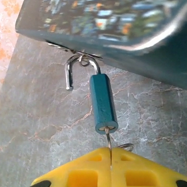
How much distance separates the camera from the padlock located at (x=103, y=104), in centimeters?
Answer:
9.4 cm
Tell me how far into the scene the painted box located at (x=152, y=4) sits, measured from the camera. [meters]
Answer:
0.042 m
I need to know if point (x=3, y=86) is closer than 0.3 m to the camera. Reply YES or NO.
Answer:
NO
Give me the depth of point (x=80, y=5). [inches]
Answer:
2.8 in
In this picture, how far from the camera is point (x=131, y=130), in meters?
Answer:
0.138 m
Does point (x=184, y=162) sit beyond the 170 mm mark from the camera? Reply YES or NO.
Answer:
NO
